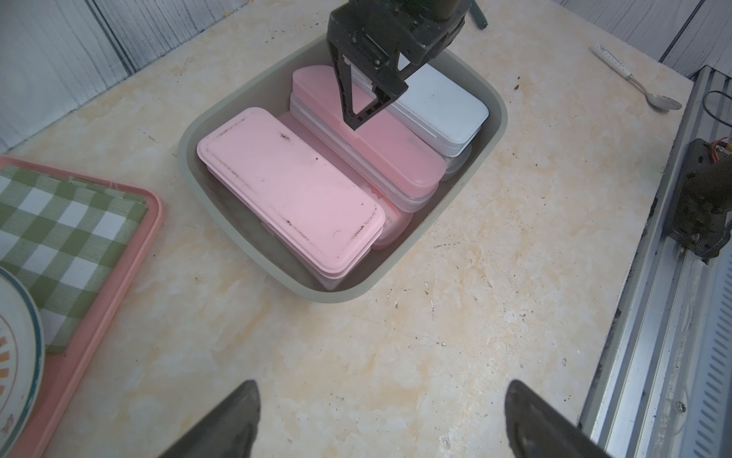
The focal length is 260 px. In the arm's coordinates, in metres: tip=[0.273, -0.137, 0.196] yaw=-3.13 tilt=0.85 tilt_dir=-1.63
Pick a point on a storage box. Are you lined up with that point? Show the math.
Storage box: at (490, 130)
Where the gripper would land if it went straight down: (358, 362)
Offset right in the image: about 0.163 m
Offset up in the image: about 0.256 m
Image right, in the arm's axes = (cos(yaw), sin(yaw)) = (cos(-3.13), sin(-3.13)) = (-1.000, -0.012)
Image up, in the arm's axes = (-sin(yaw), cos(yaw)) = (0.012, -1.000)
Move = offset right * image right + offset up * image up = 0.163 * (-1.000, -0.012) + 0.256 * (0.012, -1.000) = (-0.160, -0.258) m
Goal = tip + move = (0.273, -0.137) + (-0.160, -0.258) = (0.113, -0.395) m
Distance to move = sqrt((-0.160)^2 + (-0.258)^2) = 0.304 m
Lined up (within 0.02 m)? 0.304 >= 0.02, so no
